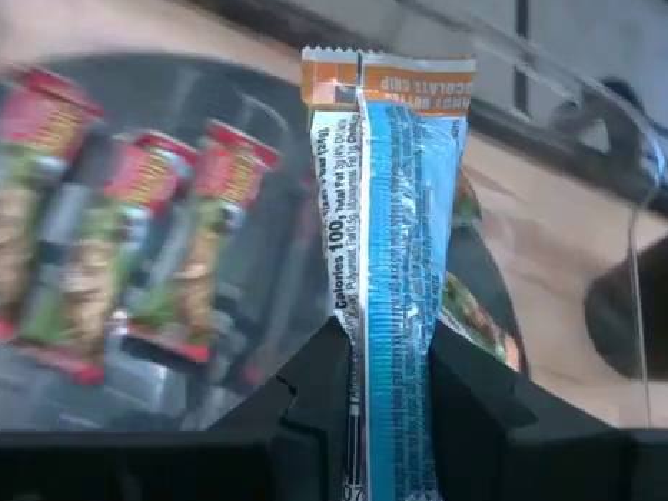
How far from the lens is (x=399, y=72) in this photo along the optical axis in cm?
11.1

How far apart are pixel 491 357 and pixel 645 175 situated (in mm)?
385

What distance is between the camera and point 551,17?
2100 millimetres

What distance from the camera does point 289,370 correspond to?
0.077 metres

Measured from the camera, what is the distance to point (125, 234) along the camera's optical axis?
214 mm

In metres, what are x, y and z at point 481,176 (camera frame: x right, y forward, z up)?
(0.109, 0.344, 0.054)

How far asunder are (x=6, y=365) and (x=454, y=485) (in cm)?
20.0

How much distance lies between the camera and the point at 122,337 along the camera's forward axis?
0.668 ft

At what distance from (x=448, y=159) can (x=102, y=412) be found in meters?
0.186

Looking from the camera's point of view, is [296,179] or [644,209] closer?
[296,179]

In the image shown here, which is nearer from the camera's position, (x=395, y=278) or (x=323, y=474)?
(x=323, y=474)

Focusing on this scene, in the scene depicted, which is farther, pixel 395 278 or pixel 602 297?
pixel 602 297

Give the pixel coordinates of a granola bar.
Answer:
(386, 182)

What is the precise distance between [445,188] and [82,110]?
207 millimetres

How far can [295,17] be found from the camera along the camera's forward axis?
0.315 meters

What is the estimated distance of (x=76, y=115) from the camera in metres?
0.228

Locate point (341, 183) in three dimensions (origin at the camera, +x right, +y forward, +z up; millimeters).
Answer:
(2, 99, 14)

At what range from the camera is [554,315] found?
321 millimetres
